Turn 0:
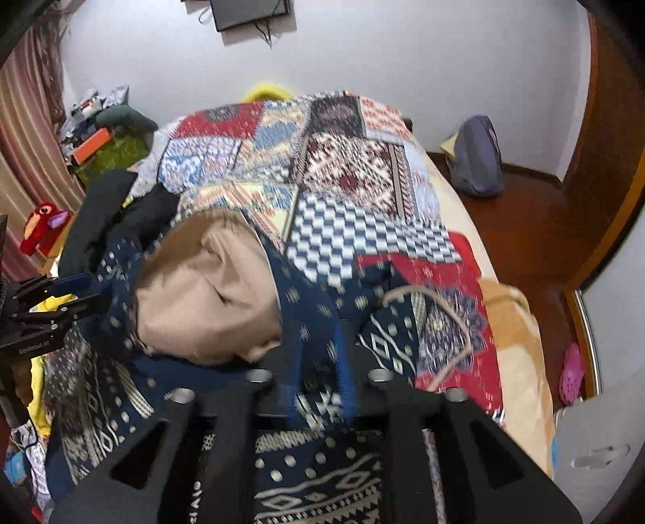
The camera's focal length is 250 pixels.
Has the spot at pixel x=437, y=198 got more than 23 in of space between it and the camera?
no
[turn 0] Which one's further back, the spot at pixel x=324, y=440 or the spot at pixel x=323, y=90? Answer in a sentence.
That would be the spot at pixel x=323, y=90.
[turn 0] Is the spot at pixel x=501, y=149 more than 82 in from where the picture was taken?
no
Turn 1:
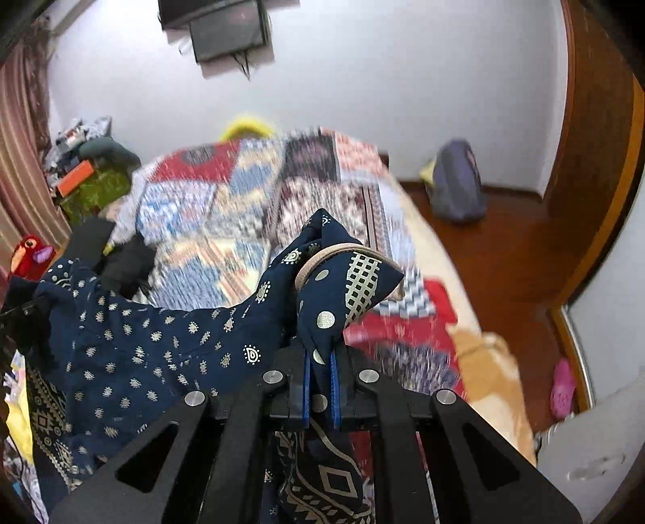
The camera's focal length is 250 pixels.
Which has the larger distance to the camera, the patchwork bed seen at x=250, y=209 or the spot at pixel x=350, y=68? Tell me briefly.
Farther: the spot at pixel x=350, y=68
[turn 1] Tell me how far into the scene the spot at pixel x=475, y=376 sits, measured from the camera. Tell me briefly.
8.8 in or so.
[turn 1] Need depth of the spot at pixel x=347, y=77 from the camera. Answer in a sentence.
That's 39.4 in.
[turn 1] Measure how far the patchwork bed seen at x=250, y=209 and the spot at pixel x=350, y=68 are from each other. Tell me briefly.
41.6 in or so.
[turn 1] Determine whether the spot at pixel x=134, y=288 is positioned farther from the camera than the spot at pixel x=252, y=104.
no
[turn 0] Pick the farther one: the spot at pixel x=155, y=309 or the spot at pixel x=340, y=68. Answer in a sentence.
The spot at pixel x=340, y=68 is further away.
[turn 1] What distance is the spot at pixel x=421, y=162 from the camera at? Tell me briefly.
Approximately 52.1 in.
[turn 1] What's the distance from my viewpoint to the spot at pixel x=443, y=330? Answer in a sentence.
The spot at pixel x=443, y=330 sits about 10.9 in away.
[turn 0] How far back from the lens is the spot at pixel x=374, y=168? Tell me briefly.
Close to 17.6 in.
